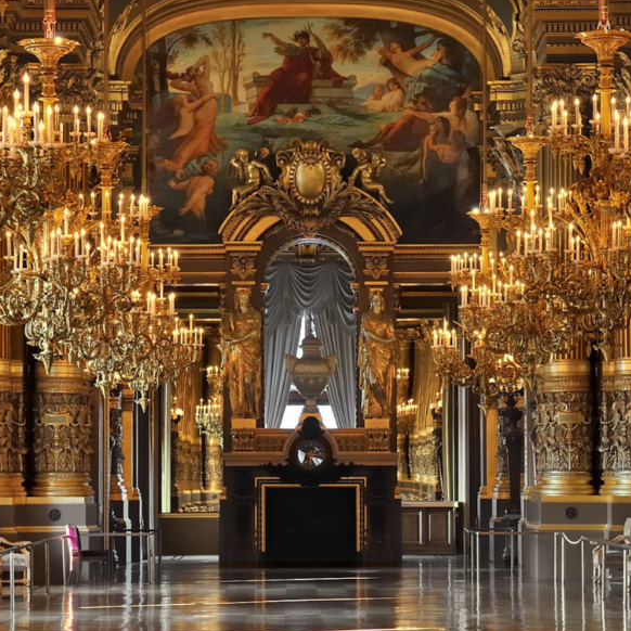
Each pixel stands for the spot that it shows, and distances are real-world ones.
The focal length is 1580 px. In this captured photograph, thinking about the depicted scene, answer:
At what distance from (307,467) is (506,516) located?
434 cm

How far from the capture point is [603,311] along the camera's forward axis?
1654cm

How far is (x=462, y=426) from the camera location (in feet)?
126

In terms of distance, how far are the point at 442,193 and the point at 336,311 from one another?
525cm

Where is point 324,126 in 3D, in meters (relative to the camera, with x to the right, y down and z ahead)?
(0.20, -4.01, 33.56)

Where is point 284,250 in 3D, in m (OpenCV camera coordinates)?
(-0.70, -1.46, 35.75)

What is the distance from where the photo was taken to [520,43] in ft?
91.7

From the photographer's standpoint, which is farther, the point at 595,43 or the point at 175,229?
the point at 175,229

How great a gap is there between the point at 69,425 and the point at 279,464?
8.52 m

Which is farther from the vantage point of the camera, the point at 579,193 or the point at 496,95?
the point at 496,95

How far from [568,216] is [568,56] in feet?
28.3

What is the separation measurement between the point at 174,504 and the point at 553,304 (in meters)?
24.9

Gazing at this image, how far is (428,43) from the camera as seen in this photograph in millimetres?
32658

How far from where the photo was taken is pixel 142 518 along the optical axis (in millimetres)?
37299

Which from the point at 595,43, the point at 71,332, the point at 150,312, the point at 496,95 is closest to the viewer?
the point at 595,43

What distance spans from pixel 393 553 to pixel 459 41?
10.7 metres

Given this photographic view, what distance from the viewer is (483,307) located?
70.4ft

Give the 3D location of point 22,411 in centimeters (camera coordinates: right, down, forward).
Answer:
(-463, 151, 2487)

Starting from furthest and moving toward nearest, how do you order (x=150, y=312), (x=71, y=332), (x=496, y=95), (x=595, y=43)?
(x=496, y=95) > (x=150, y=312) > (x=71, y=332) > (x=595, y=43)

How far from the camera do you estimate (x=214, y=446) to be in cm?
4467

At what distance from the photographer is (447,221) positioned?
1322 inches

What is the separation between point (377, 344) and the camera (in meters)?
33.5

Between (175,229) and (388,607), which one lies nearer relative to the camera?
(388,607)
